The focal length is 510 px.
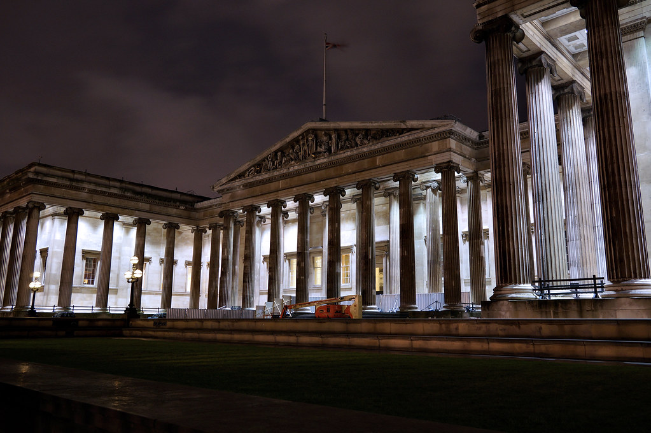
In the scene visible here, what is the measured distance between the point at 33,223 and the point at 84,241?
8.09 m

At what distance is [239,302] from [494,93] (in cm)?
3231

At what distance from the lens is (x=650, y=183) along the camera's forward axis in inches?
729

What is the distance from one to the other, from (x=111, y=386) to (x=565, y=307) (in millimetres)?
13964

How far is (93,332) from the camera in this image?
25.7m

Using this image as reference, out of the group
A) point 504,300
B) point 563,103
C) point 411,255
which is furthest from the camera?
point 411,255

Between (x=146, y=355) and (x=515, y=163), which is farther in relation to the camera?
(x=515, y=163)

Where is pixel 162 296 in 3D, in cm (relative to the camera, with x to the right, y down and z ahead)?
(-1531, 751, 4769)

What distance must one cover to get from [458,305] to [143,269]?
35.1 metres

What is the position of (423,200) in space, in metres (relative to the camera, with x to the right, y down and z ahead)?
(7.60, -1.26, 39.34)

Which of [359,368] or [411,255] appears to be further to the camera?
[411,255]

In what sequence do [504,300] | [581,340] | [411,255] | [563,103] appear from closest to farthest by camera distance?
[581,340], [504,300], [563,103], [411,255]

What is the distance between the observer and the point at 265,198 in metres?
41.7

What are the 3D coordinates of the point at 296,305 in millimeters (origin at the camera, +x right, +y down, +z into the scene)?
(-1795, 5603, 31797)

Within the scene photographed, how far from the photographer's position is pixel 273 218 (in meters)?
40.7

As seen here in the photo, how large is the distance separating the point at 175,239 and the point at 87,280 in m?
10.5

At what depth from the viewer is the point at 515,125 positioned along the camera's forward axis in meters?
19.1

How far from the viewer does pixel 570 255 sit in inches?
819

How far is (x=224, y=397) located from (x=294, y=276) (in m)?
44.3

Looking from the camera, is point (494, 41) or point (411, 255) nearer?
point (494, 41)

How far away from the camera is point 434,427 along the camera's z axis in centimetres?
388

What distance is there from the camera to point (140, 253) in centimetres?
4644

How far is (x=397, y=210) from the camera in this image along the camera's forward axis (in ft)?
125
